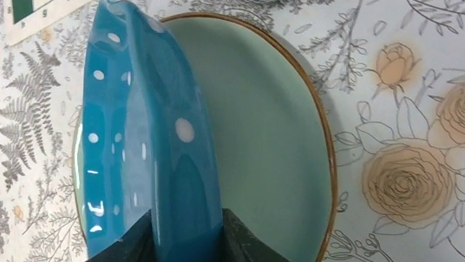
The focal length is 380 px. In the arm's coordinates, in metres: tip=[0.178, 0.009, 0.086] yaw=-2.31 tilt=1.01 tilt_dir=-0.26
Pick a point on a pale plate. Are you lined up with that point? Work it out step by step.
Pale plate: at (263, 132)
Where the gripper would land if it went straight down: (270, 202)
Gap right in the picture ≈ -0.003 m
Gap up in the picture ≈ 0.038 m
Picture right, in the arm's axes = (cos(yaw), sin(yaw)) = (cos(-2.31), sin(-2.31)) = (-0.674, -0.739)
Picture up, in the arm's axes = (-sin(yaw), cos(yaw)) = (0.739, -0.674)
Move = gap right × picture right + gap up × picture up = -0.003 × (-0.674, -0.739) + 0.038 × (0.739, -0.674) = (0.030, -0.023) m
Target = tip + move = (0.178, 0.009) + (0.030, -0.023) = (0.208, -0.014) m
Distance to move = √(0.030² + (-0.023)²) = 0.038 m
Lined up (within 0.02 m)? 0.038 ≥ 0.02, so no
